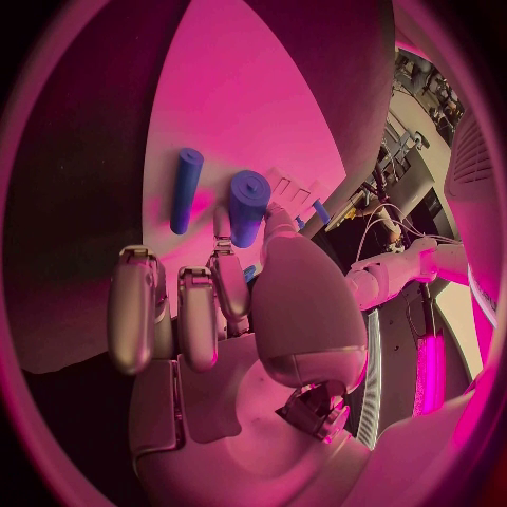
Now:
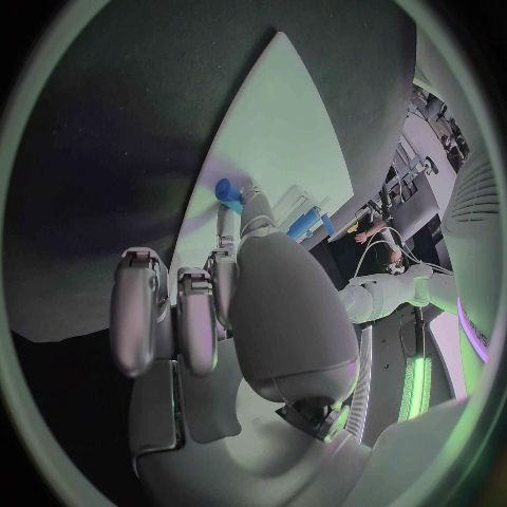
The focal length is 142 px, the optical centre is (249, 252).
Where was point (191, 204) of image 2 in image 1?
[145, 210]
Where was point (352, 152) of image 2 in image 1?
[338, 123]
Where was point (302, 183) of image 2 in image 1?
[283, 165]
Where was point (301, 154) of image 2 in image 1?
[274, 127]
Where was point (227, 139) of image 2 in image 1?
[166, 121]
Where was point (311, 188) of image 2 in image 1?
[295, 171]
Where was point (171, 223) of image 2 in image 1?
[130, 236]
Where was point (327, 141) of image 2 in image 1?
[305, 107]
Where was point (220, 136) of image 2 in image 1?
[156, 120]
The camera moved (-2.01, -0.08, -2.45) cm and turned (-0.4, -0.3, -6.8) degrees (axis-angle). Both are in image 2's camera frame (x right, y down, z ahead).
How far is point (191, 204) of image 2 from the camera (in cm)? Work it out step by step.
Match in image 1: (145, 210)
Lens distortion: too large to triangulate
Depth ≈ 10.2 cm
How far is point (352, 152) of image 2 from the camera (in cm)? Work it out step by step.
Match in image 1: (338, 123)
Lens distortion: too large to triangulate
Depth ≈ 14.6 cm
